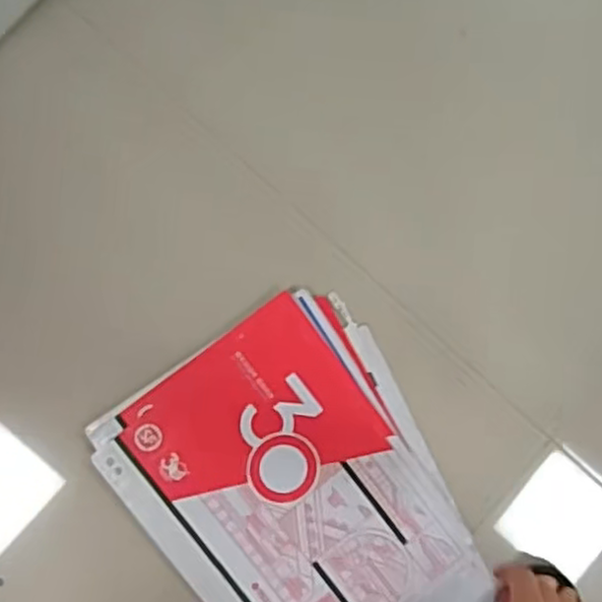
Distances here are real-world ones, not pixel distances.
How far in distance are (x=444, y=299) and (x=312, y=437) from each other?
12.20 inches

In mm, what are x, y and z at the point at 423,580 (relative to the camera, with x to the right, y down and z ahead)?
(127, 287, 721)

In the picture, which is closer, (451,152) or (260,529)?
(260,529)

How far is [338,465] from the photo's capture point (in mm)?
719

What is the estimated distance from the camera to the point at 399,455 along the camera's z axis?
2.361 ft

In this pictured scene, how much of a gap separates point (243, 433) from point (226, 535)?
104 mm

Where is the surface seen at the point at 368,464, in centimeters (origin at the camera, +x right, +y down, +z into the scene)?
(7.2, 16.8, 71.8)

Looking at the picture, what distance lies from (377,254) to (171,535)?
432 mm

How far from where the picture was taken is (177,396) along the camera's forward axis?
71.3 cm

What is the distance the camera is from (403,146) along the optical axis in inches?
34.68

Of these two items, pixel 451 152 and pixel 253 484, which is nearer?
pixel 253 484

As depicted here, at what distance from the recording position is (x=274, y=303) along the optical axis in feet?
2.338

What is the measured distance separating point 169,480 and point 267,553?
124mm

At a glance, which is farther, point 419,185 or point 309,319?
point 419,185

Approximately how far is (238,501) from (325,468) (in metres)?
0.093

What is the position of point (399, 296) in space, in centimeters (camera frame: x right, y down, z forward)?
(13.4, -0.7, 92.1)

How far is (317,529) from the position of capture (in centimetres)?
72.1

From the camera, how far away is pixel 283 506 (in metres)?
0.718

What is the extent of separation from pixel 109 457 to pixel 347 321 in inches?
10.79

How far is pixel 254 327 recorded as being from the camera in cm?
71.3

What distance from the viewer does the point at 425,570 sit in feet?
2.361
